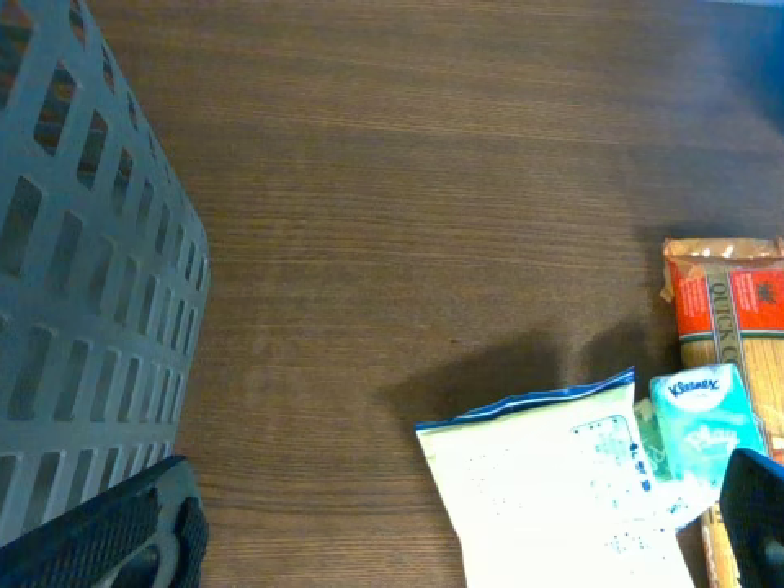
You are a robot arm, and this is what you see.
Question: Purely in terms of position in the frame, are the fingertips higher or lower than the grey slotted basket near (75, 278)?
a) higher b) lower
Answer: b) lower

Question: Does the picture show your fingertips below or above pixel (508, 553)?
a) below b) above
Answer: b) above

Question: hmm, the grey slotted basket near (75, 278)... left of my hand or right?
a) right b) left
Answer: b) left

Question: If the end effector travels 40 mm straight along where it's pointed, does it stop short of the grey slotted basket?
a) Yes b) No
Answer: a) Yes

